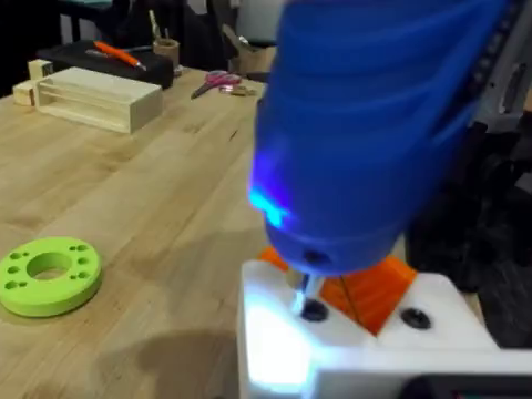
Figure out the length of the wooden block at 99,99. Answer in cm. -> approx. 21.8 centimetres
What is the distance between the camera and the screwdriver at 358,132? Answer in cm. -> approx. 7.5 centimetres
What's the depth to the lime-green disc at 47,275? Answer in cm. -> approx. 37.2 centimetres
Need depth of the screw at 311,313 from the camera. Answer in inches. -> approx. 4.6 inches
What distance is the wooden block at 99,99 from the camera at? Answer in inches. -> approx. 26.1 inches
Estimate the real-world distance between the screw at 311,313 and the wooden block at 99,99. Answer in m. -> approx. 0.626 metres
